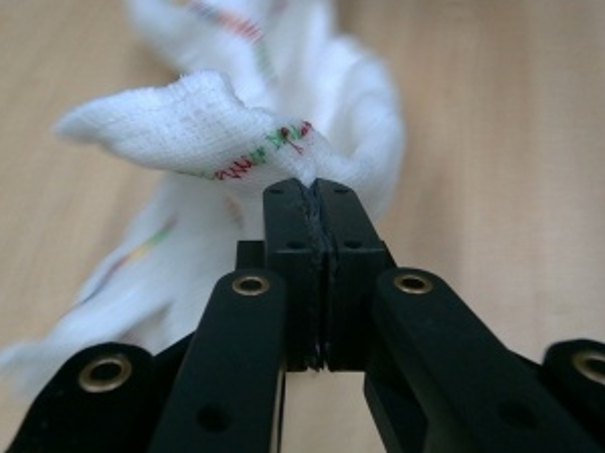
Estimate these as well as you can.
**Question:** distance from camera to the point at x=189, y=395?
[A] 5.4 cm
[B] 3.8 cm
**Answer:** A

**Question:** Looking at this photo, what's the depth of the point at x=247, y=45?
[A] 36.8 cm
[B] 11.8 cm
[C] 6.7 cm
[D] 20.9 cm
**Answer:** D

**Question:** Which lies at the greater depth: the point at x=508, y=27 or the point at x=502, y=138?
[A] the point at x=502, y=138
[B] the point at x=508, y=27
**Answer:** B

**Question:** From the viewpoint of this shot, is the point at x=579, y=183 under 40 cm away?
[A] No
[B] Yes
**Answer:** B

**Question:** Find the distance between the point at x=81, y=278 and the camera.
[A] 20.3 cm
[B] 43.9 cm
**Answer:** A

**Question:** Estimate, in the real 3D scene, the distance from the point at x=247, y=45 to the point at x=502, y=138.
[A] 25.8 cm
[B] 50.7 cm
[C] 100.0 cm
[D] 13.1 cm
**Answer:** D

